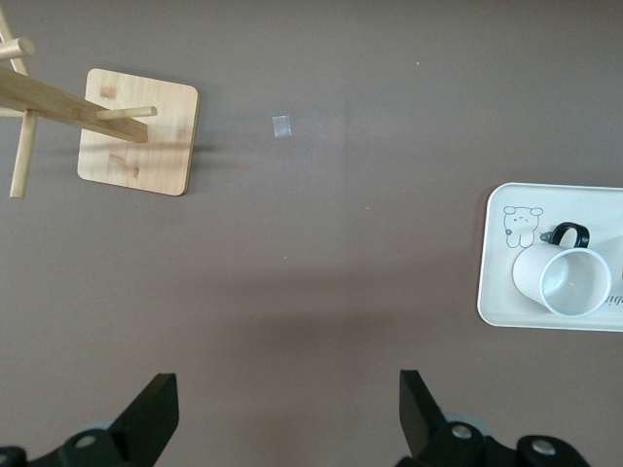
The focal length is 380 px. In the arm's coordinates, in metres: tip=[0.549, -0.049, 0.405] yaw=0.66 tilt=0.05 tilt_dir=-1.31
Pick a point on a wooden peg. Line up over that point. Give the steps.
Wooden peg: at (134, 112)
Going straight down, the gripper lands at: (312, 243)
Gap right in the picture ≈ -0.180 m
Gap up in the picture ≈ 0.165 m
Picture right, in the arm's axes = (cos(yaw), sin(yaw)) = (cos(0.66), sin(0.66)) = (0.790, 0.613)
Picture up, in the arm's axes = (-sin(yaw), cos(yaw)) = (-0.613, 0.790)
Move = gap right · picture right + gap up · picture up = -0.180 · (0.790, 0.613) + 0.165 · (-0.613, 0.790) = (-0.243, 0.020) m
Goal = tip + move = (0.549, -0.049) + (-0.243, 0.020) = (0.306, -0.029) m
Length of the move = √((-0.243)² + 0.020²) = 0.244 m
Lined up before moving (within 0.02 m)? 0.244 ≥ 0.02, so no
